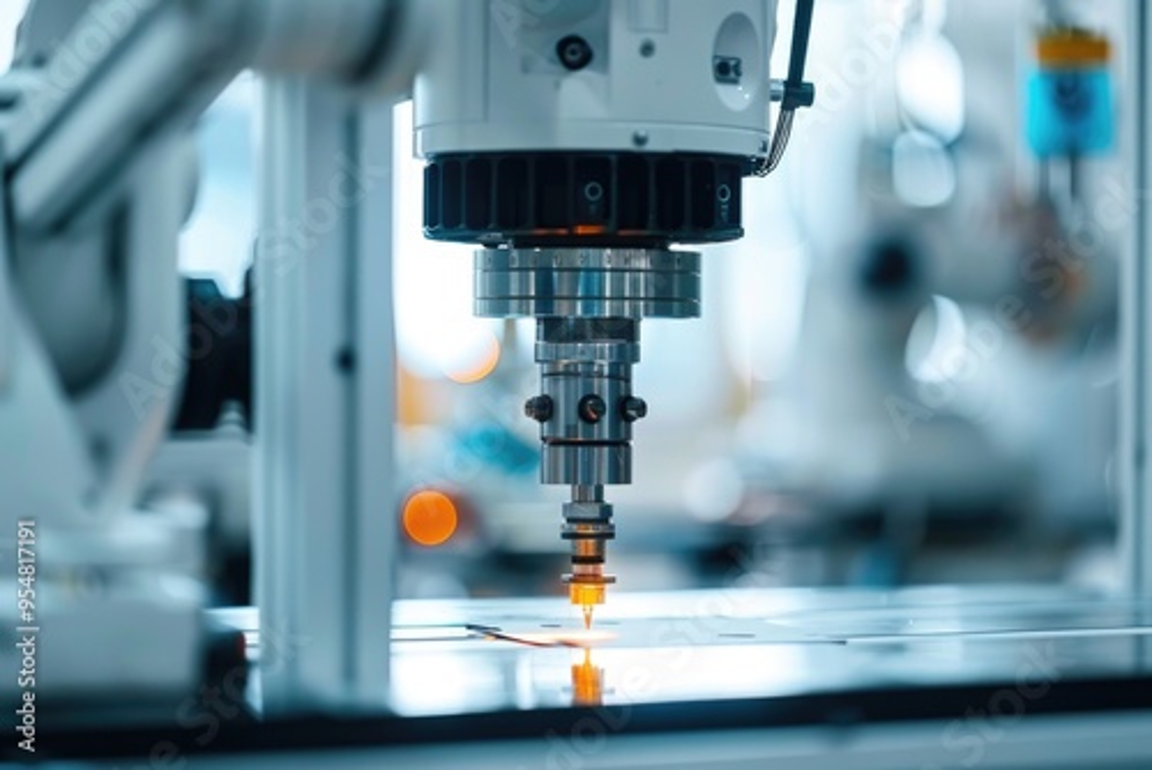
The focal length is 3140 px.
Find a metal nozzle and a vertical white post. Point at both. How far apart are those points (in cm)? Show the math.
Metal nozzle: at (588, 547), depth ≈ 130.1 cm
Vertical white post: at (326, 402), depth ≈ 140.5 cm
Gap across the image ≈ 13.1 cm
Depth gap = 140.5 - 130.1 = 10.4 cm
Straight-line distance = sqrt(gap across the image^2 + depth gap^2) = sqrt(13.1^2 + 10.4^2) = 16.7 cm
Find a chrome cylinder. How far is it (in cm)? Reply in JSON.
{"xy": [586, 342], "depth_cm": 127.3}
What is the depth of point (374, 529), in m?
1.402
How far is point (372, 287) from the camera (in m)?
1.417
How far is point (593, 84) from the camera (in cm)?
124.6
